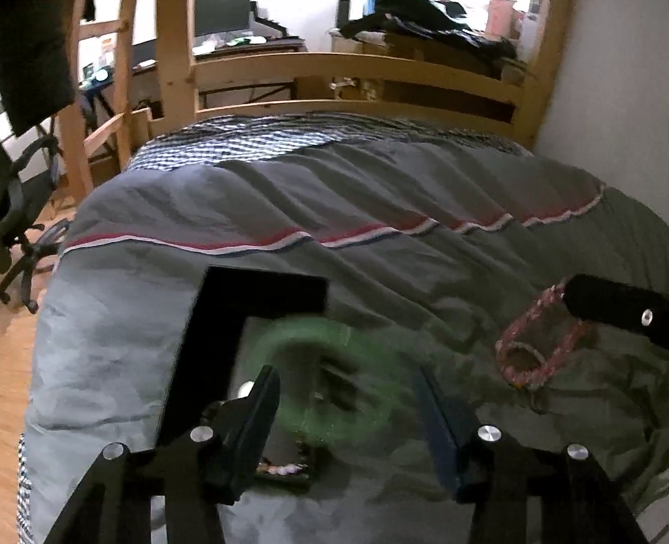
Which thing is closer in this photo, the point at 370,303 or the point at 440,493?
the point at 440,493

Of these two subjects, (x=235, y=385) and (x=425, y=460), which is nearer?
(x=425, y=460)

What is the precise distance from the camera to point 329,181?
476 mm

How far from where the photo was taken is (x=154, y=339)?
0.25 m

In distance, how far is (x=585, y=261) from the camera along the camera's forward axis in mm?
387

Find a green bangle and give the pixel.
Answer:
(330, 378)

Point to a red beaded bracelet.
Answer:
[540,340]

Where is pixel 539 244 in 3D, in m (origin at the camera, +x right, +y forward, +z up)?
(0.308, 0.398, 0.047)

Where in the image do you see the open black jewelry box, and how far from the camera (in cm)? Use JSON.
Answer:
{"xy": [229, 327], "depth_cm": 30.1}

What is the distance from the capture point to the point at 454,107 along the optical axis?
85.7 centimetres

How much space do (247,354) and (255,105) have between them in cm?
72.0

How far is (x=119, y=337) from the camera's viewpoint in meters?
0.23

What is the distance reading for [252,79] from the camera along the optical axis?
689 millimetres

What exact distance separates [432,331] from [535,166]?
0.50 m

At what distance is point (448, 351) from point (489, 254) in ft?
0.50

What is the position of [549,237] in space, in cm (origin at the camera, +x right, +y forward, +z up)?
(34.6, 41.7, 6.3)

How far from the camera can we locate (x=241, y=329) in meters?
0.31

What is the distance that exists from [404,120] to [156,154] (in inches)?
26.15

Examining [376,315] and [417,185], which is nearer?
[376,315]

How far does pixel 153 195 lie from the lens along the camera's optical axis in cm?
37.5

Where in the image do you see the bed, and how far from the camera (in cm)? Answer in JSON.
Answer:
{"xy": [401, 216], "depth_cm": 42.5}
